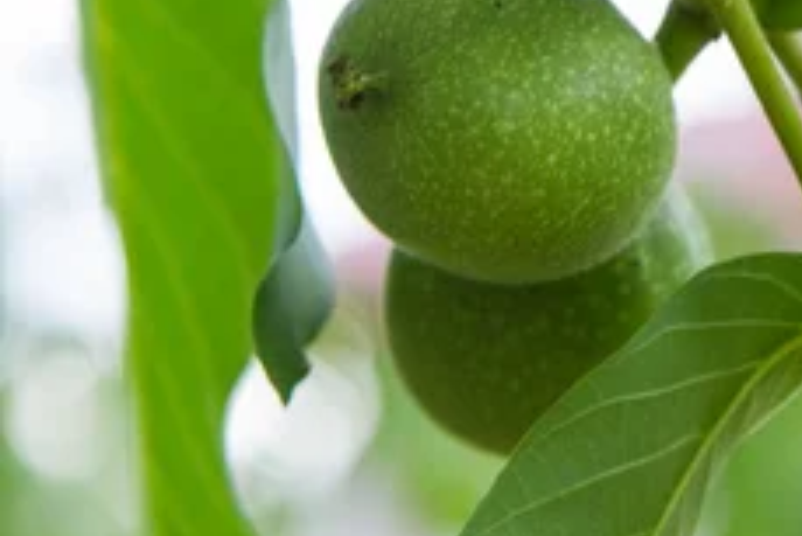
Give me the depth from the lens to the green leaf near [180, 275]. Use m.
About 0.485 m
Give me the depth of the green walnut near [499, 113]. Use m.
About 0.421 m
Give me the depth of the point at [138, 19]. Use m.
About 0.479 m
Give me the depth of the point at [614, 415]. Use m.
About 0.402 m
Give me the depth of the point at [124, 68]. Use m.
About 0.482 m
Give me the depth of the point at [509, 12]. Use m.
About 0.428 m
